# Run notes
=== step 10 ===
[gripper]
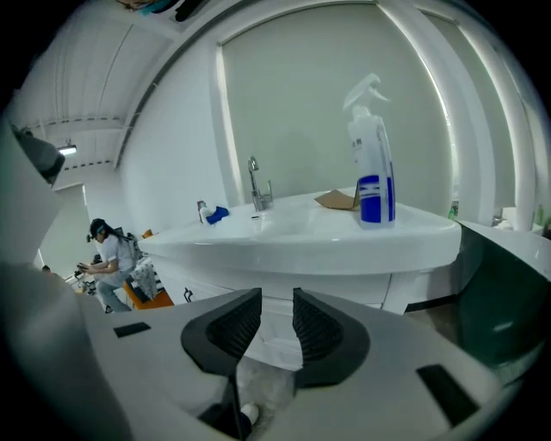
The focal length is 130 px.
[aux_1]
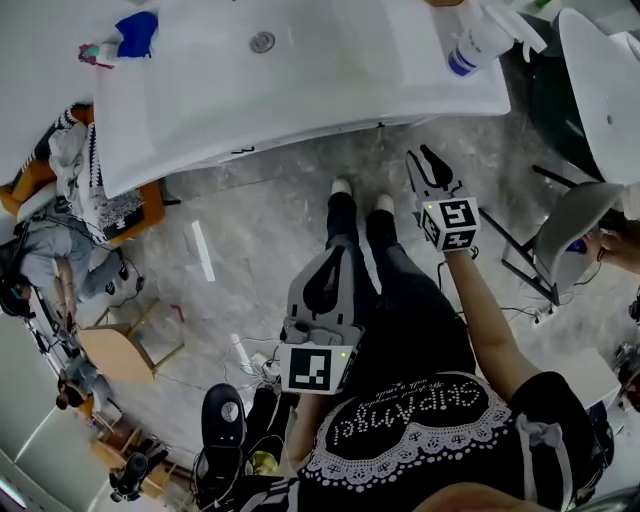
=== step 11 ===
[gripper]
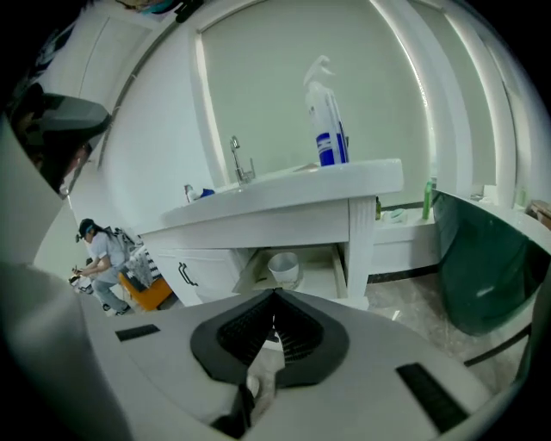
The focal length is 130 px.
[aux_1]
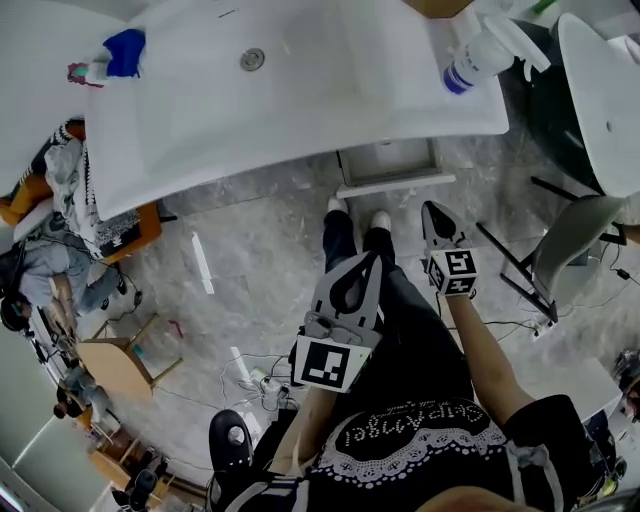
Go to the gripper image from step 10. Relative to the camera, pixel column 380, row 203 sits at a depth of 6 inches.
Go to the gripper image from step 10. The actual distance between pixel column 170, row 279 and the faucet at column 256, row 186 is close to 24 inches.
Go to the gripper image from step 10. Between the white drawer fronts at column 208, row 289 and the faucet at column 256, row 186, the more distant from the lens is the faucet.
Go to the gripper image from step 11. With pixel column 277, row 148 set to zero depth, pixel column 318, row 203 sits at -22 inches.
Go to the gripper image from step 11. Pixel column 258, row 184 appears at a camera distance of 8 inches.
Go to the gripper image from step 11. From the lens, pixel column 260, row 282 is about 14 inches away.
